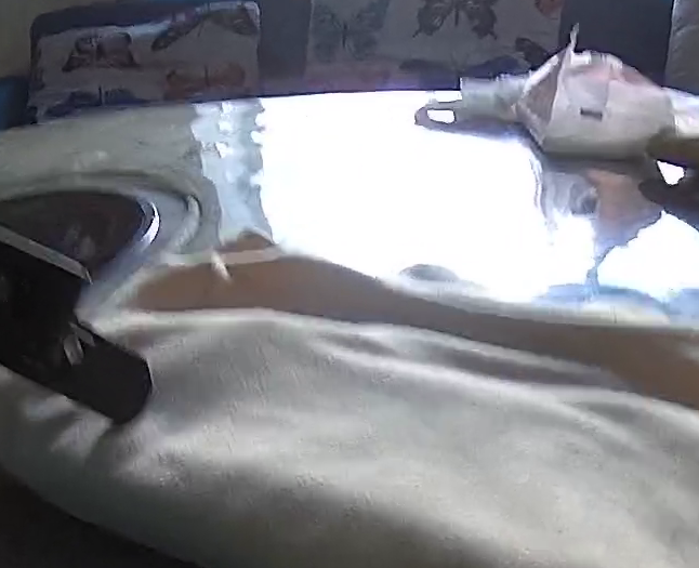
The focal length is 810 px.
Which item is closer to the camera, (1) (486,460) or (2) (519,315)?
(1) (486,460)

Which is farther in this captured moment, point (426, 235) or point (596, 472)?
point (426, 235)

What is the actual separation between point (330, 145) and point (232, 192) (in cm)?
10.5

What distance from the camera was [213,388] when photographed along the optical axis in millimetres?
220

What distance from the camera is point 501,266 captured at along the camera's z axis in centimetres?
35.5

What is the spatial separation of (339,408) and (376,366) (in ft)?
0.082

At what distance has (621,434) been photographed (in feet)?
0.663

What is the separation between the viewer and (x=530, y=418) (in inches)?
8.29

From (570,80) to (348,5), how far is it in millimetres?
1493

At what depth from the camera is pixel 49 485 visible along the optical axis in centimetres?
20.2

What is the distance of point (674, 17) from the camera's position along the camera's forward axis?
1829mm

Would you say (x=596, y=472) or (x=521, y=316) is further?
(x=521, y=316)

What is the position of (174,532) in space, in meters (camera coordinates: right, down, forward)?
(-0.043, 0.058, 0.184)

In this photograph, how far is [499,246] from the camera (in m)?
0.379

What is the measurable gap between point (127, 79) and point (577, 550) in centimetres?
193.8

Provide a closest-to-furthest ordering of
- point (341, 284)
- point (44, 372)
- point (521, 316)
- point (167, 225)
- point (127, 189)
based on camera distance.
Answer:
point (44, 372) → point (521, 316) → point (341, 284) → point (167, 225) → point (127, 189)

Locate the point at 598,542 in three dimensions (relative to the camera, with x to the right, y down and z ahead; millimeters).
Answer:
(52, 54, 157)

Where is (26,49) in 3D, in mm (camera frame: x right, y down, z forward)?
(-934, -710, 2141)

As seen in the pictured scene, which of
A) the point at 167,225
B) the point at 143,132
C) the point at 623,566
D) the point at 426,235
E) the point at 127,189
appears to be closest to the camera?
the point at 623,566

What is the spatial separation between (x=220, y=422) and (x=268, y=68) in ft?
6.150

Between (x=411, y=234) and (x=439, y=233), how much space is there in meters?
0.014

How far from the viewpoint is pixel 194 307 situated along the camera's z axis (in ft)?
0.959

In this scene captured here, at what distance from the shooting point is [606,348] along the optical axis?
9.52 inches
